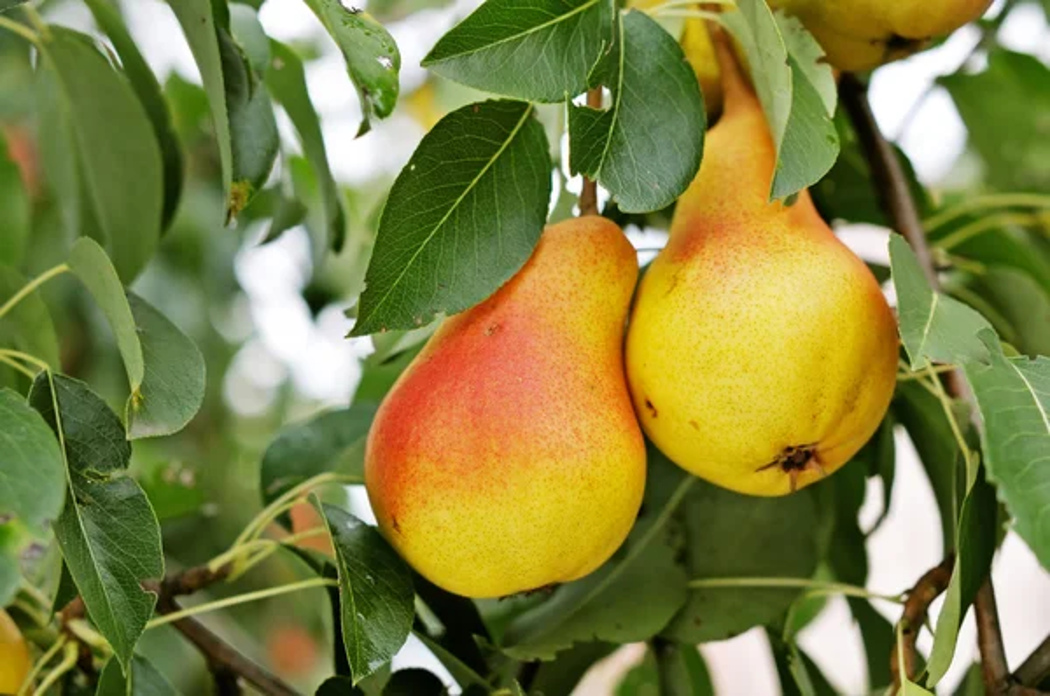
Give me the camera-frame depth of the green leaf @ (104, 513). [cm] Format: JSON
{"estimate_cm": 43.6}

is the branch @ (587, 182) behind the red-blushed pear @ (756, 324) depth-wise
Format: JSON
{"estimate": true}

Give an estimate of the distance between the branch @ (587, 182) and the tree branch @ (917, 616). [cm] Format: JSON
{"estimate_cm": 14.1}

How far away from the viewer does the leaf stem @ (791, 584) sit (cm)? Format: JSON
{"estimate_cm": 53.1}

